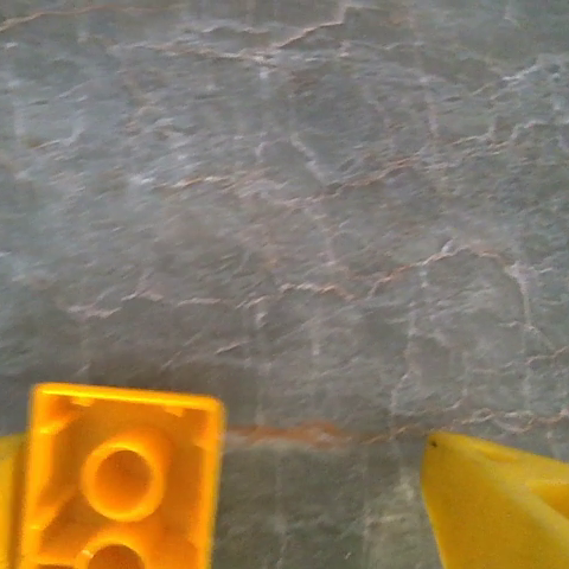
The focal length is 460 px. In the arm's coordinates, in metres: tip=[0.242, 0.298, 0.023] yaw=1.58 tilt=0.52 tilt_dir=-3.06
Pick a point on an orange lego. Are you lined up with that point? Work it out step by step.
Orange lego: pixel (122, 474)
Going straight down, the gripper lands at: (237, 445)
Error right in the image ~ -0.019 m
Error up in the image ~ 0.000 m
Image right, in the arm's axes = (cos(yaw), sin(yaw)) = (cos(1.58), sin(1.58)) = (-0.009, 1.000)
Image up, in the arm's axes = (-sin(yaw), cos(yaw)) = (-1.000, -0.009)
Move = error right * image right + error up * image up = -0.019 * (-0.009, 1.000) + 0.000 * (-1.000, -0.009) = (0.000, -0.019) m
Target = tip + move = (0.242, 0.298) + (0.000, -0.019) = (0.242, 0.279) m
Length of the move = sqrt(0.000**2 + (-0.019)**2) = 0.019 m
Lined up (within 0.02 m)? 0.019 < 0.02, so yes
